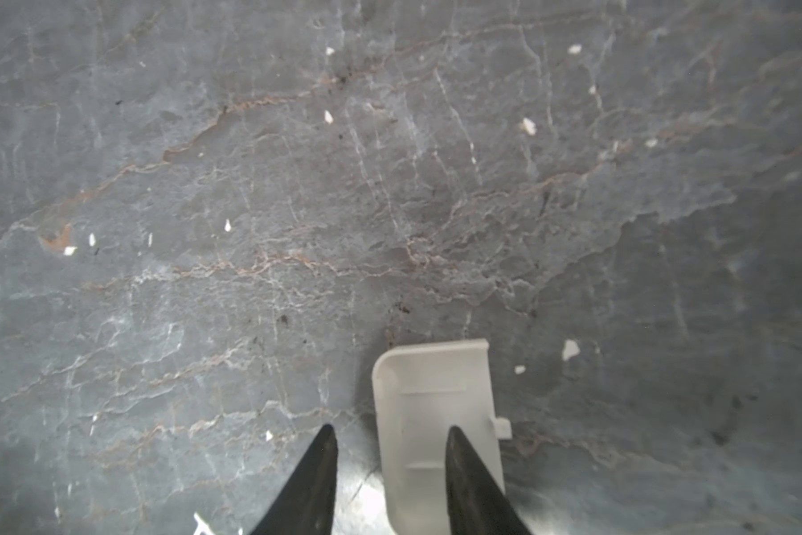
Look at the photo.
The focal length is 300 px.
Input: How far ahead, along the approach direction, is the small white lid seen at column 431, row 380 from the gripper fingers?
A. 2.9 cm
B. 13.9 cm
C. 1.3 cm
D. 6.4 cm
Output: C. 1.3 cm
Input: pointing at the small white lid: required horizontal and vertical move
Output: Right 1.5 cm / up 1.0 cm
